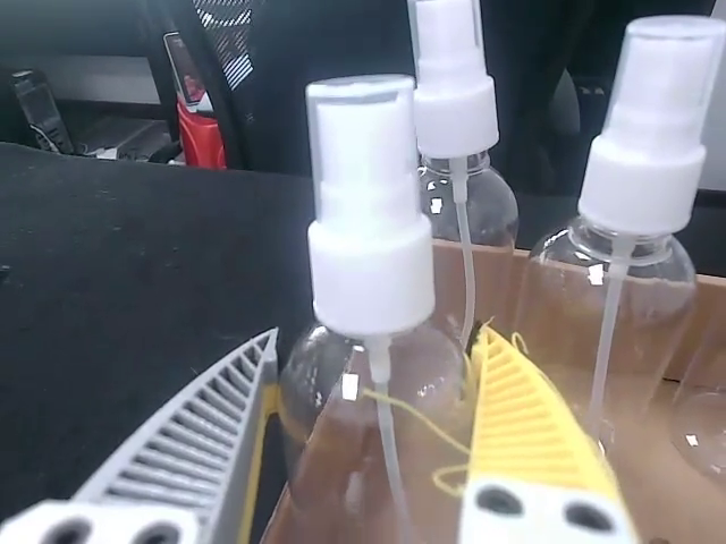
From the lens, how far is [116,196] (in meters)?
0.366

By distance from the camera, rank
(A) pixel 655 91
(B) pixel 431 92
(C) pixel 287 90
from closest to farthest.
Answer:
(A) pixel 655 91, (B) pixel 431 92, (C) pixel 287 90

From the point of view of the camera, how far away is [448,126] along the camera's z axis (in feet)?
0.459

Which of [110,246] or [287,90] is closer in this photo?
[110,246]

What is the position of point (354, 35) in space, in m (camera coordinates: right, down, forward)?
(0.004, -0.195, 0.441)

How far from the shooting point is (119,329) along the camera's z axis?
26.0 centimetres

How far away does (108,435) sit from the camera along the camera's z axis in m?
0.211

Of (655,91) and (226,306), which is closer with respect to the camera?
(655,91)

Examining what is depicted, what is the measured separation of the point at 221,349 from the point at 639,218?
0.190 metres

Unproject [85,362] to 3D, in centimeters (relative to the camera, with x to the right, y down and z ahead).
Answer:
(-12.4, 4.6, 24.4)

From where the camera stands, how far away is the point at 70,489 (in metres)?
0.194

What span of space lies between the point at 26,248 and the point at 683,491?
14.09 inches

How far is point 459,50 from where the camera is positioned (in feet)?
0.438

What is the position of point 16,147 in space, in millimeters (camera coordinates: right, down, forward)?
(-288, -101, 447)

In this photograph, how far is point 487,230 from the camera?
0.157m

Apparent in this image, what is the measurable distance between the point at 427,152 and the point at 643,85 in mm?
60

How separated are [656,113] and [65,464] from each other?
22.5 centimetres

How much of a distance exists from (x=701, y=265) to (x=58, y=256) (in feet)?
1.200

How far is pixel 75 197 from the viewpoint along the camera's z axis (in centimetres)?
36.8

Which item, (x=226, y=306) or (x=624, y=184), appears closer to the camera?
(x=624, y=184)

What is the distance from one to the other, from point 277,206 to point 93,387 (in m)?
0.160

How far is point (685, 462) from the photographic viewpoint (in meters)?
0.186

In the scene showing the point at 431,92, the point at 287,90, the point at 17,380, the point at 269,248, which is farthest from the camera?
the point at 287,90
